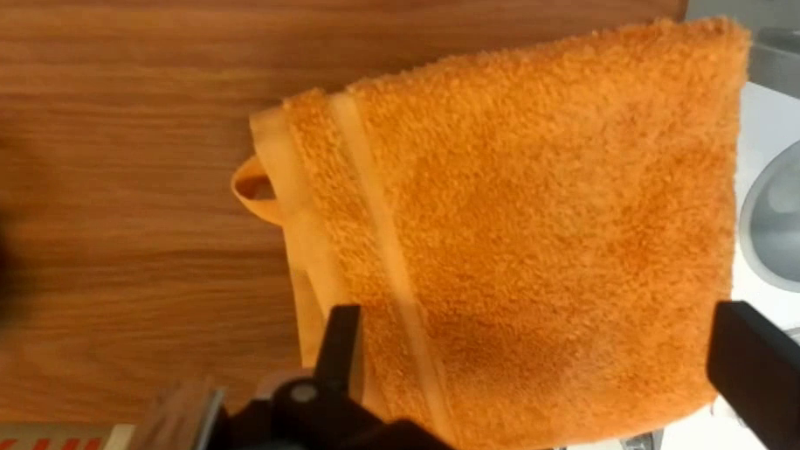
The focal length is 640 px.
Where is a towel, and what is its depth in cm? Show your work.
Pixel: (528, 221)
Opposite edges: (293, 291), (734, 213)
Apparent span = sqrt((734 - 293)**2 + (291 - 213)**2) = 448 px
Actual span ~ 18.6 cm
Depth = focal length * actual span / apparent span = 640 * 18.6 / 448 = 26.6 cm
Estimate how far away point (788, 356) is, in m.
0.130
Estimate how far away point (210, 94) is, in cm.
25.8
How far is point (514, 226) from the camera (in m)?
0.253
